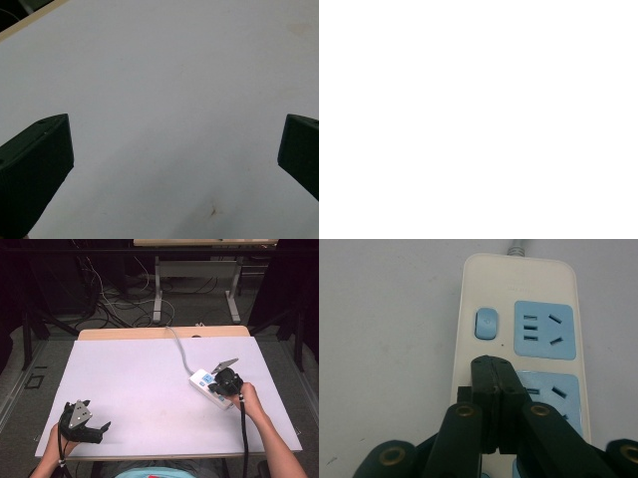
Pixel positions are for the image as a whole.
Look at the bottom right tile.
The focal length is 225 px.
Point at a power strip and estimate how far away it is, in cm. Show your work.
Pixel: (467, 305)
Endpoints: (457, 339), (581, 351)
Apparent size = √((581 − 457)² + (351 − 339)²) = 125 px
Real size ≈ 6.8 cm
Depth = focal length × real size ÷ apparent size = 225 × 6.8 ÷ 125 = 12.2 cm
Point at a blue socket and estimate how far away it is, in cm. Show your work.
Pixel: (544, 330)
Endpoints: (515, 329), (575, 331)
Apparent size = √((575 − 515)² + (331 − 329)²) = 60 px
Real size ≈ 3.4 cm
Depth = focal length × real size ÷ apparent size = 225 × 3.4 ÷ 60 = 12.8 cm
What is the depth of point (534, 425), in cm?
6.2
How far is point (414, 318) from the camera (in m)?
0.155
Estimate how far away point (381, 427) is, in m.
0.132
